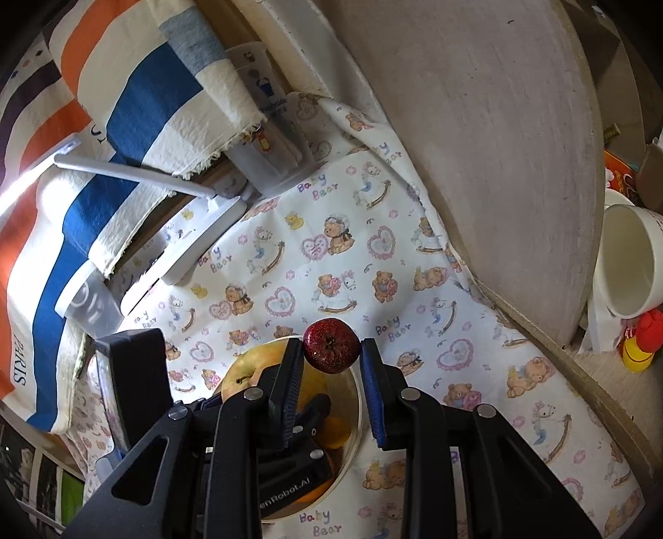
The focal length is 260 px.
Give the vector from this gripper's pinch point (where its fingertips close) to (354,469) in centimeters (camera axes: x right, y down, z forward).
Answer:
(1.7, 11.1, 2.7)

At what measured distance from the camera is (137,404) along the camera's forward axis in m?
0.07

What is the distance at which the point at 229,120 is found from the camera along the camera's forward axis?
0.505ft

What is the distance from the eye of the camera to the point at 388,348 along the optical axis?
0.858ft

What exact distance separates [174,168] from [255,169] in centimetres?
8.8

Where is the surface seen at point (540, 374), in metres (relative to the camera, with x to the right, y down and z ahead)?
(0.162, 0.073, 0.137)

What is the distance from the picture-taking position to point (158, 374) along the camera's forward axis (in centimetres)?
8.7

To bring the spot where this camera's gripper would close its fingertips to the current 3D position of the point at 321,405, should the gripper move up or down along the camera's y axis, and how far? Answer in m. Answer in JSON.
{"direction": "down", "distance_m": 0.052}

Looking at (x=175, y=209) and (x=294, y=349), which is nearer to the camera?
(x=294, y=349)

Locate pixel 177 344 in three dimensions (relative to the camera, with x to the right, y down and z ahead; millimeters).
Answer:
(-202, 85, 281)

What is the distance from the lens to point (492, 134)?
0.364ft

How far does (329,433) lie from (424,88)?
26.2cm

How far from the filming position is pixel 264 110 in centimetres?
19.9

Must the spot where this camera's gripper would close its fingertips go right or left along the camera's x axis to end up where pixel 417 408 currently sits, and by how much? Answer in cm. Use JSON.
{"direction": "right", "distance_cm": 2.6}

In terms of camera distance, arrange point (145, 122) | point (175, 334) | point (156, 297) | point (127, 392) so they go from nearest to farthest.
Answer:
point (127, 392) → point (145, 122) → point (156, 297) → point (175, 334)

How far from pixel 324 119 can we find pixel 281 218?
0.436 feet

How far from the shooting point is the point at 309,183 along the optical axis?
9.52 inches

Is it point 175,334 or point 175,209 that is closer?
point 175,334

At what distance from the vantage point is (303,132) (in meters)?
0.24

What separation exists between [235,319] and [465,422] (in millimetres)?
268

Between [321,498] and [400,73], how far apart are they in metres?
0.31

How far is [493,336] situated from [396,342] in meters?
0.11

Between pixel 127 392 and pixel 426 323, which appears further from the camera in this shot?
pixel 426 323

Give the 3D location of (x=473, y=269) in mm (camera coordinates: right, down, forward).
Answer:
(147, -10, 234)

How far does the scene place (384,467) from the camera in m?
0.15

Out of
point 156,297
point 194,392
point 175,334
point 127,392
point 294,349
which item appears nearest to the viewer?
point 127,392

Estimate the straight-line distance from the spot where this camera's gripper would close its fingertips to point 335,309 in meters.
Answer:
0.14
